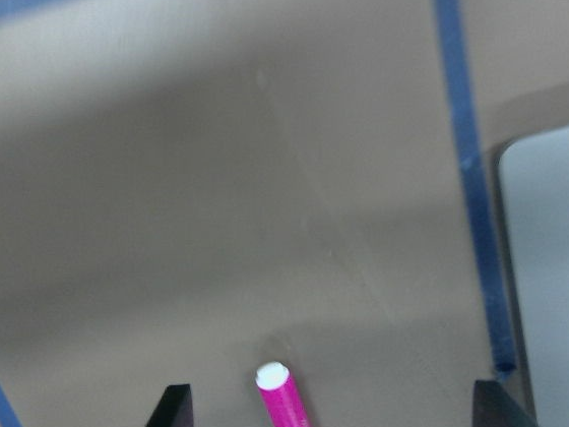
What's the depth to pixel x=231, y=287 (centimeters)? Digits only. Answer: 21.2
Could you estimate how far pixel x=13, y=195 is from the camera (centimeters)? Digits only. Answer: 20.6
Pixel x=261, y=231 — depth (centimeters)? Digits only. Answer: 20.5
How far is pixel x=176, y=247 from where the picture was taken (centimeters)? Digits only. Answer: 20.8
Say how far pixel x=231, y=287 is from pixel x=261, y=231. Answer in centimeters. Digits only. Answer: 3.0
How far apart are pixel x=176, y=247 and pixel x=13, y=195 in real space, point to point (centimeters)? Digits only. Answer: 7.3
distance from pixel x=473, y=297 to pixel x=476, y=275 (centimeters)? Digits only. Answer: 1.1
